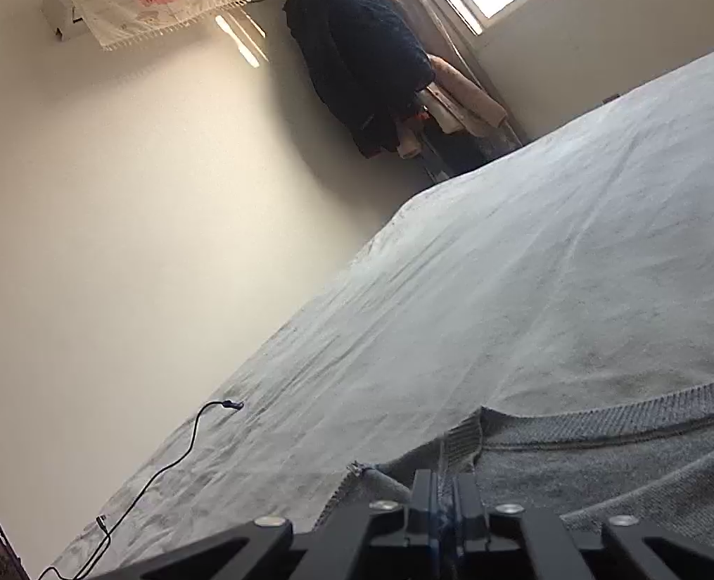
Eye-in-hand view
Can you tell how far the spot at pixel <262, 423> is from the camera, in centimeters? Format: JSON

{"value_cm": 66.3}

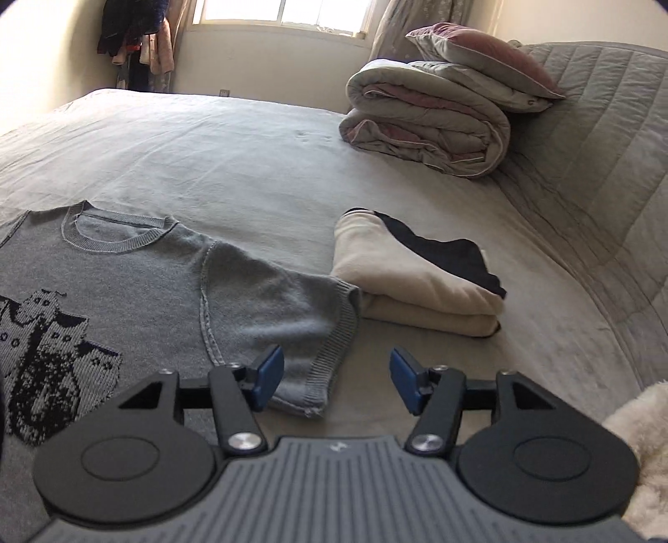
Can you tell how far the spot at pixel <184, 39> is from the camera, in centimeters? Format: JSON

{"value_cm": 170.1}

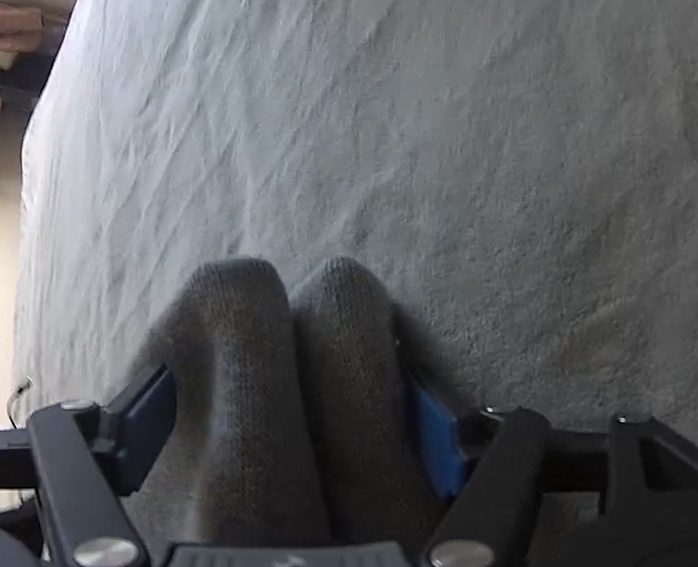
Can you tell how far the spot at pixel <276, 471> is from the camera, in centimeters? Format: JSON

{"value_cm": 11.1}

